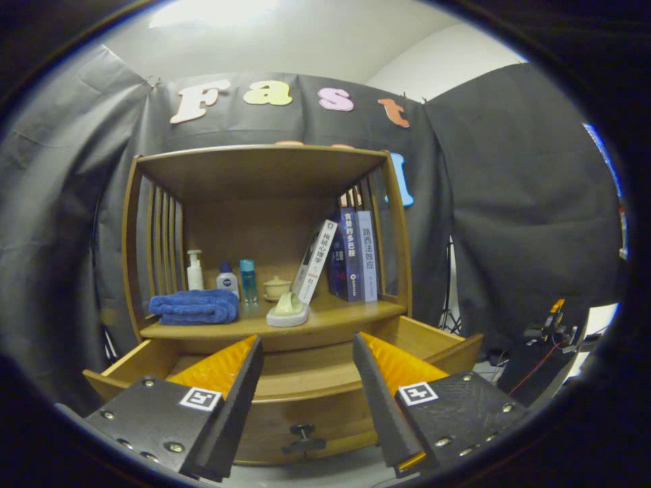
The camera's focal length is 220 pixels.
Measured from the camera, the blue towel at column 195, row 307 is 13.9 inches away.
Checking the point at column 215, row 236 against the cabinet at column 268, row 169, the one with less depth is the cabinet at column 268, row 169.
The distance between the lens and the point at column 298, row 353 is 18.3 inches.
